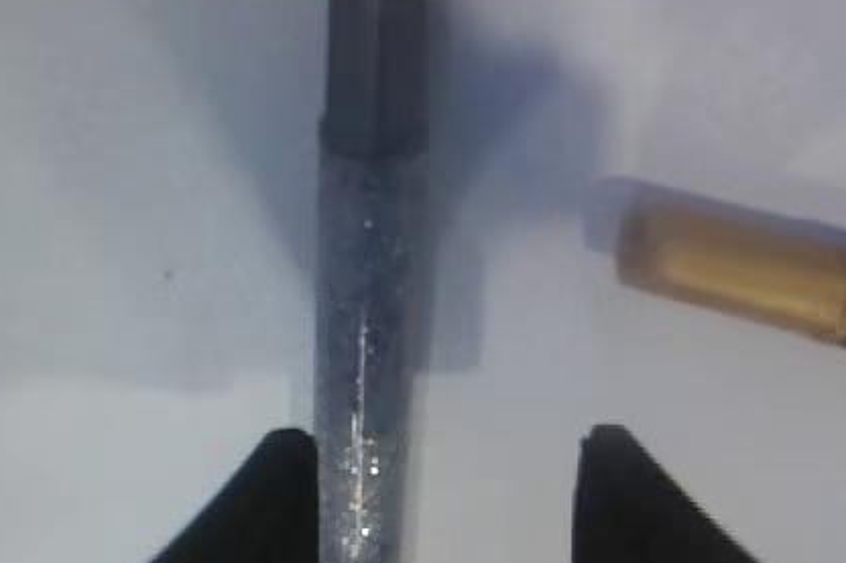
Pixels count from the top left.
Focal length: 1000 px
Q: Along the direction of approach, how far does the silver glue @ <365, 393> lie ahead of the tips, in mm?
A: Close to 22 mm.
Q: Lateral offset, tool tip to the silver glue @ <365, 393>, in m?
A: 0.011 m left, approximately.
